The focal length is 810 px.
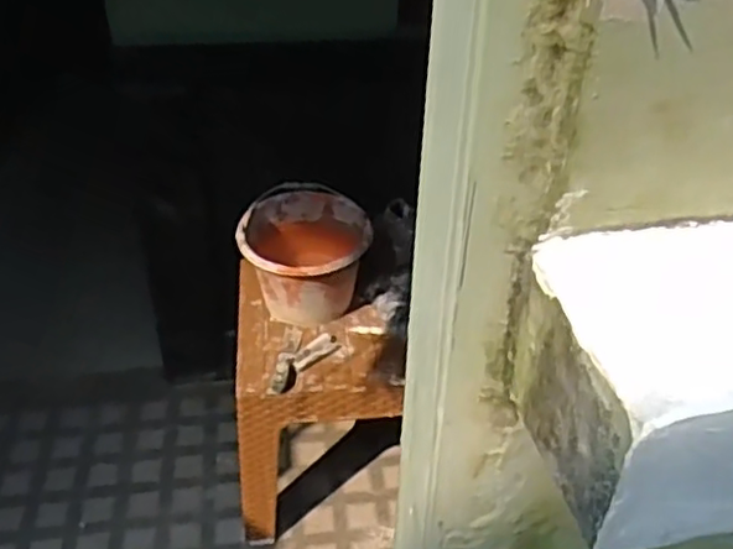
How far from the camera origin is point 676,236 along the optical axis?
328 mm

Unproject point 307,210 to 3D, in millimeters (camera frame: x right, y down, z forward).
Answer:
(-129, -140, 1787)

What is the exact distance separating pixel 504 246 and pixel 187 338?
1897 millimetres

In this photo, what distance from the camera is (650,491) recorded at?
27.7 centimetres

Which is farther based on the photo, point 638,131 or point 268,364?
point 268,364

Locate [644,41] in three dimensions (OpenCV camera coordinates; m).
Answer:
(0.096, -0.080, 0.275)

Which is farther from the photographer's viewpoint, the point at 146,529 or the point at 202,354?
the point at 202,354

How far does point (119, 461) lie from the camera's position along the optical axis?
203.5 cm

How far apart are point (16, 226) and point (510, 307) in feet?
6.918

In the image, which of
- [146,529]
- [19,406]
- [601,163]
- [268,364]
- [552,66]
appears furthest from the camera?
[19,406]

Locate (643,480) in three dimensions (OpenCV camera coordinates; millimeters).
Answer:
(94, 70, 270)

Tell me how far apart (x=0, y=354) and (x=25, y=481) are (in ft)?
1.128

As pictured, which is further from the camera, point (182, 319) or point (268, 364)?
point (182, 319)

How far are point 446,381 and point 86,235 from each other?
6.241 ft

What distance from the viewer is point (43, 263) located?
2.131m

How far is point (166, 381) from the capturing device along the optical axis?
2.161 metres

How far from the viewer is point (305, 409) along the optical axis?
1.625m

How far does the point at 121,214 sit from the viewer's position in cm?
208.8

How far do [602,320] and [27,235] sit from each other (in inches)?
84.04

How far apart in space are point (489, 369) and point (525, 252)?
2.56 inches

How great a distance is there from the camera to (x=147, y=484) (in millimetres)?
1977

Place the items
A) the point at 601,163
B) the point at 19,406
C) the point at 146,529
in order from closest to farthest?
1. the point at 601,163
2. the point at 146,529
3. the point at 19,406

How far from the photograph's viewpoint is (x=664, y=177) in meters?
0.315
